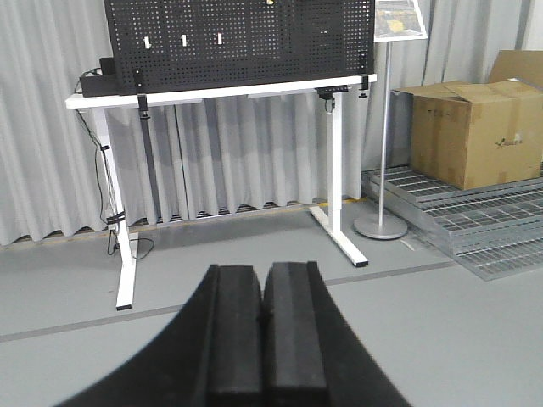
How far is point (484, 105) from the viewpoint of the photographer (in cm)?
200.3

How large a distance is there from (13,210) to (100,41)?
1.02 m

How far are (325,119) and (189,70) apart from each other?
1.12 m

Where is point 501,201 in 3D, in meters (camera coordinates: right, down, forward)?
(1.239, 0.084, 2.169)

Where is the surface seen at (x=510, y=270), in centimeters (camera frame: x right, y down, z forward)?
(105.5, 36.5, 178.4)

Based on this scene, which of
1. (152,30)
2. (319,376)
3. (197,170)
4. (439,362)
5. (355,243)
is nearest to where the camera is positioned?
(319,376)

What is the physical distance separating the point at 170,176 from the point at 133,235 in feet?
1.24

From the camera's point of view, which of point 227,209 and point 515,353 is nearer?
point 515,353

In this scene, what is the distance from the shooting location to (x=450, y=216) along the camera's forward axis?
204.0 cm

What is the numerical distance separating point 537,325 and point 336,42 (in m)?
1.26

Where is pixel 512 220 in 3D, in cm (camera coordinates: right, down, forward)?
(118.3, 16.5, 198.7)

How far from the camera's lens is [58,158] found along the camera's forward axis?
2200 mm

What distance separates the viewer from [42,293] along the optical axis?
183.0 cm

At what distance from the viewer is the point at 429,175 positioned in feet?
7.76

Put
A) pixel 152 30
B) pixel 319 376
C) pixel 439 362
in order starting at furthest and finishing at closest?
1. pixel 152 30
2. pixel 439 362
3. pixel 319 376

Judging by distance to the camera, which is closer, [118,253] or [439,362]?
[439,362]

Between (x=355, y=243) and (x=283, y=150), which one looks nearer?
(x=355, y=243)

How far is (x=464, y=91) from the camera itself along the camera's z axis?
2138 millimetres

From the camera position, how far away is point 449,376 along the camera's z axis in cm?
129.2

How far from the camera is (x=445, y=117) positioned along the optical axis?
7.117ft

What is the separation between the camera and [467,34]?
2564 mm

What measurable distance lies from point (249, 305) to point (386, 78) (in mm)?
2040

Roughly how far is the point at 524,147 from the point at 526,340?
1120 mm
